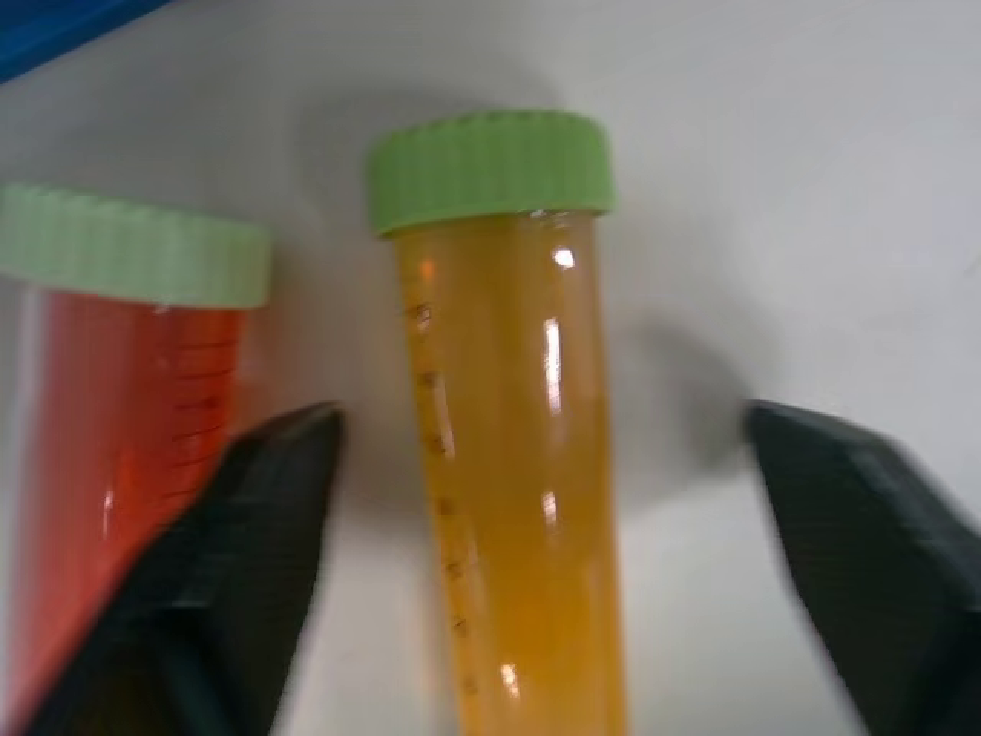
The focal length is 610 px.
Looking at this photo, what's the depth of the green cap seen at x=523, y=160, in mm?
81 millimetres

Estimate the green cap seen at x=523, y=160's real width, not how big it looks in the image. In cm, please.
1.3 centimetres

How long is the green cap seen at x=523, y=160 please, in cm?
3.5 centimetres

